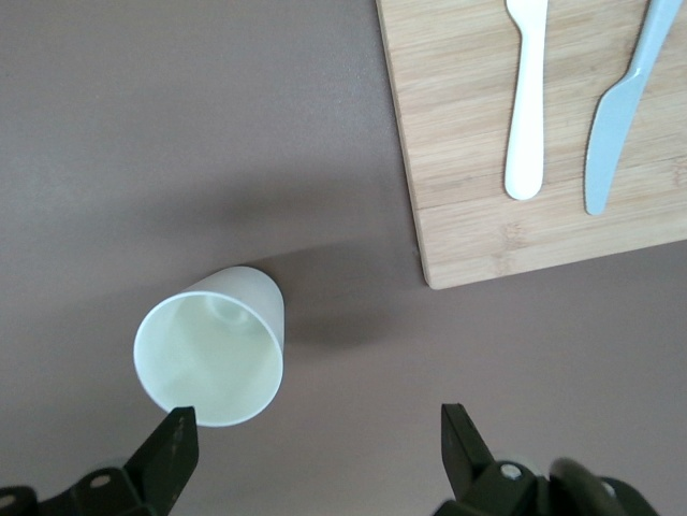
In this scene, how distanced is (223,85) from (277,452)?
0.26 metres

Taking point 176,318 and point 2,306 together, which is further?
point 2,306

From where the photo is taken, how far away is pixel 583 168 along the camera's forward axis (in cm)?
25.3

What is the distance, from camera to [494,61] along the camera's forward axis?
0.24 meters

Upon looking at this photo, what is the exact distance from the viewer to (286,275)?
0.929 ft

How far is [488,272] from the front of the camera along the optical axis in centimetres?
26.9

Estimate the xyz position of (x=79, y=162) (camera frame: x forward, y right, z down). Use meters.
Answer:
(0.261, -0.168, -0.061)

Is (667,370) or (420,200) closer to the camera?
(420,200)

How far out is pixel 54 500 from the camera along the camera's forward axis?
0.342ft

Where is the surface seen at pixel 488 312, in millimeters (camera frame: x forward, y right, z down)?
(293, 101, 37)

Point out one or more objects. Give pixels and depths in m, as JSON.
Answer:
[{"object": "cup", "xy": [209, 360], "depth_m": 0.257}]

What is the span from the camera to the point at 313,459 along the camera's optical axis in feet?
1.05

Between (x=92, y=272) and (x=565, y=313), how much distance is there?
0.33 metres

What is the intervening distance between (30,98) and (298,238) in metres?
0.18

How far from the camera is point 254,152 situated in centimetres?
26.2

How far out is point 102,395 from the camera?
0.995 feet

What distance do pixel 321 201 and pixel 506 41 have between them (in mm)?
142

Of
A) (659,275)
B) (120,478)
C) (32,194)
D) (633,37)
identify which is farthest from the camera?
(659,275)
